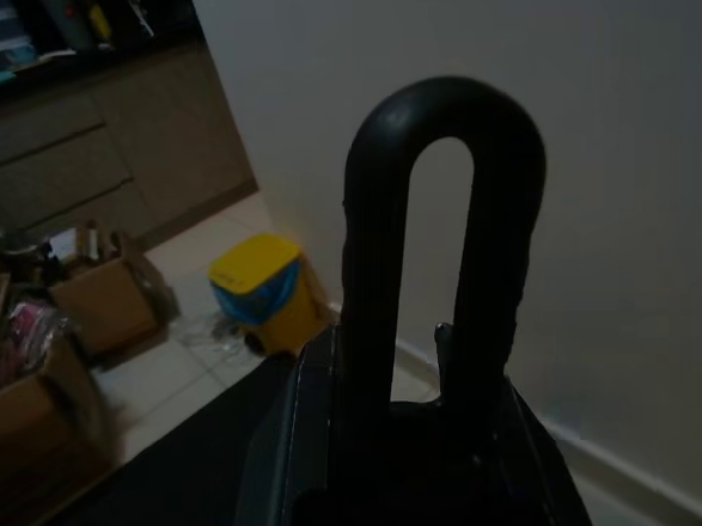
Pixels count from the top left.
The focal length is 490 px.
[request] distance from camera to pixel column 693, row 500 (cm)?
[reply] 73.8 centimetres.
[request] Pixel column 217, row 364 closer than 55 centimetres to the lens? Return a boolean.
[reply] false
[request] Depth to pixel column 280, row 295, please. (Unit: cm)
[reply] Close to 125.2 centimetres.
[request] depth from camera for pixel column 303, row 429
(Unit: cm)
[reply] About 7.0 centimetres from the camera.
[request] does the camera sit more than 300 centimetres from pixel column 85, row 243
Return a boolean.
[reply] false
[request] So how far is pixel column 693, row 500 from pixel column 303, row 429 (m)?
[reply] It comes to 0.916 metres.
